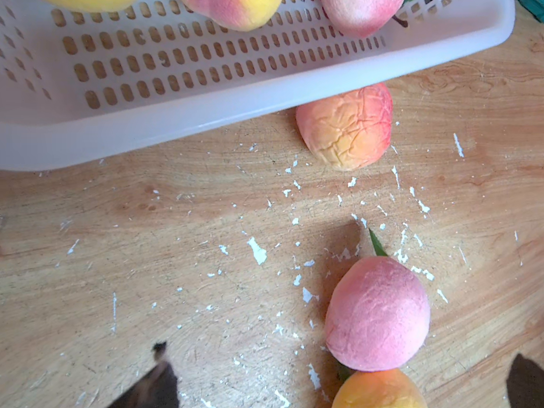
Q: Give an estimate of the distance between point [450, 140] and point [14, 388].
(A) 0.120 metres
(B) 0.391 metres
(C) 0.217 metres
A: (B)
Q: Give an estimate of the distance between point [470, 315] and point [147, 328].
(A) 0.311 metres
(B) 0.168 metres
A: (A)
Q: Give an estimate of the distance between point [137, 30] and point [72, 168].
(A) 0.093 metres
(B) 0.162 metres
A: (A)
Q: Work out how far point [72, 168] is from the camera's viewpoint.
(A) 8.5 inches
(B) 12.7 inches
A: (A)
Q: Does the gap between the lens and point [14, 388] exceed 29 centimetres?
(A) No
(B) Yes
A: (A)
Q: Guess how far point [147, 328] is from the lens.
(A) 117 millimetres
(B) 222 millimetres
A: (B)
